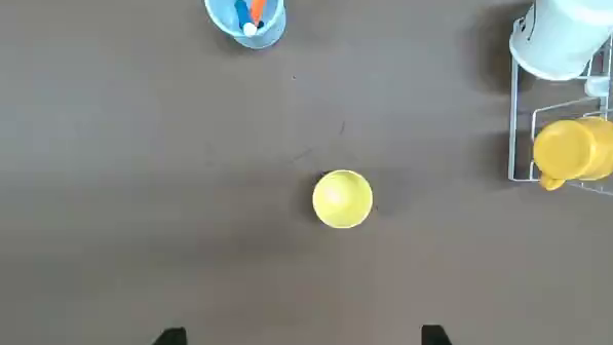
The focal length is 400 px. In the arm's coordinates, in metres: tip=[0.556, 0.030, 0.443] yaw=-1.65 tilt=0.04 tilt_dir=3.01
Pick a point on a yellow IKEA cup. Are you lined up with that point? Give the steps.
Yellow IKEA cup: at (582, 148)
Where the gripper would land: (325, 183)
Error right in the image ≈ 0.276 m
Error up in the image ≈ 0.052 m
Image right, in the arm's axes = (cos(yaw), sin(yaw)) = (cos(-1.65), sin(-1.65)) = (-0.079, -0.997)
Image up, in the arm's axes = (-sin(yaw), cos(yaw)) = (0.997, -0.079)
Move = error right × image right + error up × image up = 0.276 × (-0.079, -0.997) + 0.052 × (0.997, -0.079) = (0.030, -0.279) m
Target = tip + move = (0.556, 0.030) + (0.030, -0.279) = (0.586, -0.249) m
Distance to move = √(0.030² + (-0.279)²) = 0.281 m
Lined up (within 0.02 m)? 0.281 ≥ 0.02, so no
